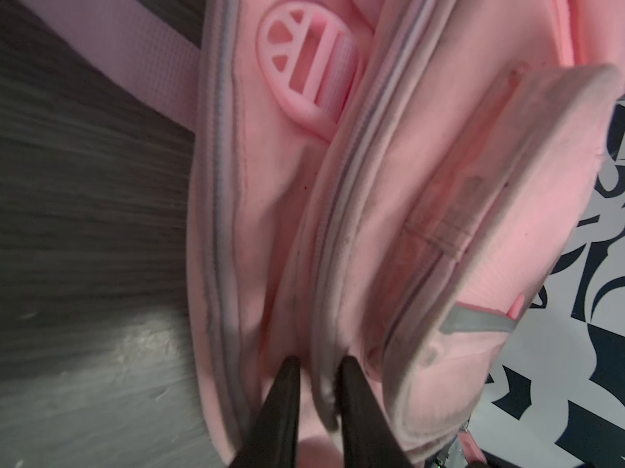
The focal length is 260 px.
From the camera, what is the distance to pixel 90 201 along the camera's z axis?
0.080 m

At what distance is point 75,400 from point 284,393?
7.4cm

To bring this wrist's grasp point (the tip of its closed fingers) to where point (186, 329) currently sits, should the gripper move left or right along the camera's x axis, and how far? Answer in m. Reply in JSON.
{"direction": "left", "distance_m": 0.053}

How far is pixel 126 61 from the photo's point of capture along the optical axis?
0.253 ft

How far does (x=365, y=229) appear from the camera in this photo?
85 millimetres

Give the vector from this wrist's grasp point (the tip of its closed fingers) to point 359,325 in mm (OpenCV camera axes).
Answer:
(17, -16, 2)

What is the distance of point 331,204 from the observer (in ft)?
0.260

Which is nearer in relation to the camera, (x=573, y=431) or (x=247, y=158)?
(x=247, y=158)

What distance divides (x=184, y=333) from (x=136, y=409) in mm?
30

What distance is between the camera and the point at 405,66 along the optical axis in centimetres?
6.8

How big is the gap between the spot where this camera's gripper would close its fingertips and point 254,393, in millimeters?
22

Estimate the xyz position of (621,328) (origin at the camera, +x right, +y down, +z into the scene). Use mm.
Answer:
(632, 181, 535)

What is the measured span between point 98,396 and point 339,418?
0.277 ft

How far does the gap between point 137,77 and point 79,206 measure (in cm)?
4.0

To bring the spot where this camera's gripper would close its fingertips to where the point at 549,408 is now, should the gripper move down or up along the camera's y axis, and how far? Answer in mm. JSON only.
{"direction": "down", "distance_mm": 322}

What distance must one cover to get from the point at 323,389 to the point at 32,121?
0.110 metres

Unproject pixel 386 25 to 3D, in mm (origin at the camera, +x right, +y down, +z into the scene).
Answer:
(20, -54, 70)

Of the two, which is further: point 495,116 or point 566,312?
point 566,312

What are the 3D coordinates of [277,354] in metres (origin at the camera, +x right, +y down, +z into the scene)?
(-0.013, 0.042, 0.099)

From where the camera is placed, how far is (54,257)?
0.078 metres

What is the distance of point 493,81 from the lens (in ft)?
0.273

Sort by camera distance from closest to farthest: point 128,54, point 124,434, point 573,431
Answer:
point 128,54
point 124,434
point 573,431

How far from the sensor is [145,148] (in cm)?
8.6

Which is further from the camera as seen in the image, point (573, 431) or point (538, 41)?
point (573, 431)

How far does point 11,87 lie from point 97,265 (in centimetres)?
4.8

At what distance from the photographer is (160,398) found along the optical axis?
0.110 m

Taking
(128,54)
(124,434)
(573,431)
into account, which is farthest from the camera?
(573,431)
